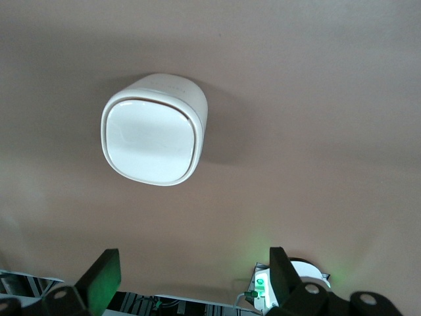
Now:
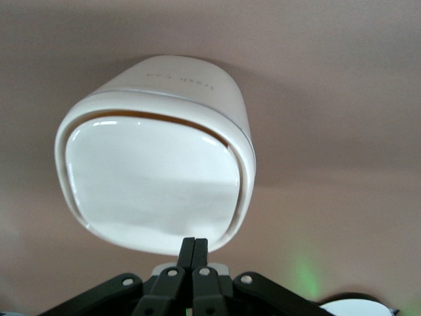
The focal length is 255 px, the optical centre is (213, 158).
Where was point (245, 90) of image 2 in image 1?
[210, 97]
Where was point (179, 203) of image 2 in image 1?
[163, 149]
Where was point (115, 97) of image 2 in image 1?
[135, 92]
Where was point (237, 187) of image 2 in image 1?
[193, 141]
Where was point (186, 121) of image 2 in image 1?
[168, 105]
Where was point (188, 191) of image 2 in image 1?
[167, 142]
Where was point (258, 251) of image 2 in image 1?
[222, 218]
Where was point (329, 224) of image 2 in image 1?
[271, 196]
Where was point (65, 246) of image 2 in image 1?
[76, 209]
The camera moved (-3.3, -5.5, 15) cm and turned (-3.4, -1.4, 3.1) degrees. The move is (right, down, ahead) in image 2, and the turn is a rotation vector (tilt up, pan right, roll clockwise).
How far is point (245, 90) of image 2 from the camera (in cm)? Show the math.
Match in image 1: (210, 97)
Lens distortion: small
Corrected for the turn = (210, 97) rotated by (3.4, 1.4, -3.1) degrees = (212, 81)
Parallax in x = 212 - 245 = -33 px
Pixels from centre = 212 - 213 = -1 px
Depth = (focal length * move right - pixels from centre * move ahead) / parallax = (255 * (-3.3) - (-1) * 15) / (-33) = (-841.5 - (-15)) / (-33) = -826.5 / (-33) = 25.0 cm
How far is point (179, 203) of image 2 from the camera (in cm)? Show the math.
Match in image 1: (163, 149)
Lens distortion: small
Corrected for the turn = (163, 149) rotated by (3.4, 1.4, -3.1) degrees = (168, 136)
Parallax in y = 136 - 203 = -67 px
Pixels from centre = 136 - 158 = -22 px
Depth = (focal length * move down - pixels from centre * move ahead) / parallax = (255 * (-5.5) - (-22) * 15) / (-67) = (-1402.5 - (-330)) / (-67) = -1072.5 / (-67) = 16.0 cm
